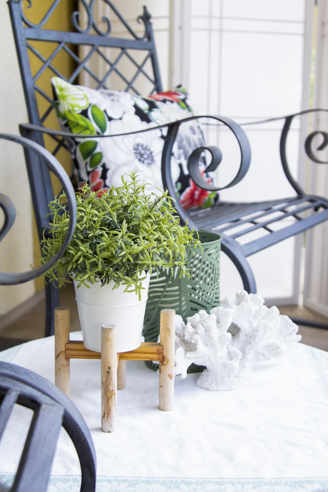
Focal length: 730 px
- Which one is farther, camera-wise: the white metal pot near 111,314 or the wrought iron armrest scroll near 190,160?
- the wrought iron armrest scroll
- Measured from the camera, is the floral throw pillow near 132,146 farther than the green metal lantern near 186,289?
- yes
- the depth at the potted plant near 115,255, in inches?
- 44.4 in
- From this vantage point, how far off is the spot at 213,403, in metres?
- 1.222 m
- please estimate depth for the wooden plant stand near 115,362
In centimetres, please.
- 114.9 cm
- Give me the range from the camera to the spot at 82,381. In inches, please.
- 51.3 in
